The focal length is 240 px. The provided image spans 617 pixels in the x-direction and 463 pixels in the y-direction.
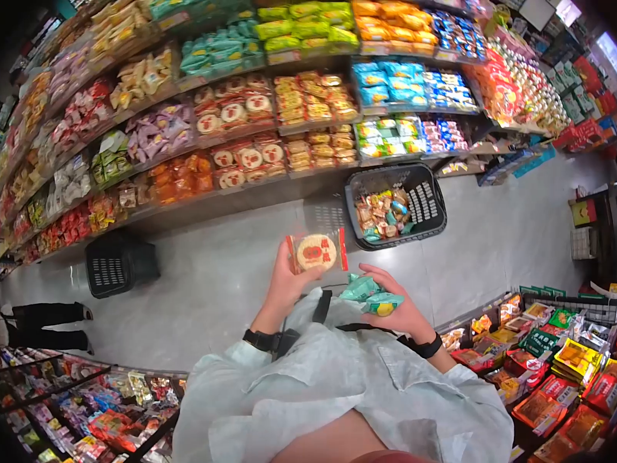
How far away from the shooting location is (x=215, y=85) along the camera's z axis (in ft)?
2.19

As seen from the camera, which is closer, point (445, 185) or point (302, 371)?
point (302, 371)

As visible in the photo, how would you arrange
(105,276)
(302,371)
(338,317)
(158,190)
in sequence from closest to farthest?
(302,371) < (338,317) < (158,190) < (105,276)

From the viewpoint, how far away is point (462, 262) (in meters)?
1.43

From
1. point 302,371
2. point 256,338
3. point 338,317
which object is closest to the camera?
point 302,371

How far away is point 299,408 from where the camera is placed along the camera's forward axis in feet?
0.62

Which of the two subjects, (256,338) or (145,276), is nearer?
(256,338)

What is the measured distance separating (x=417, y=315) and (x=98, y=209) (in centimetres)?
148.8

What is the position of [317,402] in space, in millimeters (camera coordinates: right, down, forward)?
(10, 177, 200)

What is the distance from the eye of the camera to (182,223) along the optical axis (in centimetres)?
149.0

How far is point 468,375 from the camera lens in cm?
34.1

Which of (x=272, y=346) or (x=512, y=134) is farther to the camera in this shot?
(x=512, y=134)

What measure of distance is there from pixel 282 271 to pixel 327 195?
3.834ft

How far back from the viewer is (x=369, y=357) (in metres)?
0.34

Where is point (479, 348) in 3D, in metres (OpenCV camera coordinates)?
(1.057, 0.713, 1.045)

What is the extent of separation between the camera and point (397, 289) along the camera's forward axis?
421mm

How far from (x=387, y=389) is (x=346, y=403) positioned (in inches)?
2.95

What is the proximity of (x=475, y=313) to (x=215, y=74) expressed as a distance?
78.26 inches

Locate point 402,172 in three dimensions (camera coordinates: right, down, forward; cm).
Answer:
(52.6, -33.1, 123.0)

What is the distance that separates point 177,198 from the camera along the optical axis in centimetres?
90.5

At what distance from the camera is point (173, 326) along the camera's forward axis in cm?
150.8

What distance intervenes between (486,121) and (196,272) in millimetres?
1966

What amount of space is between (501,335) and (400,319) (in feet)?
4.24
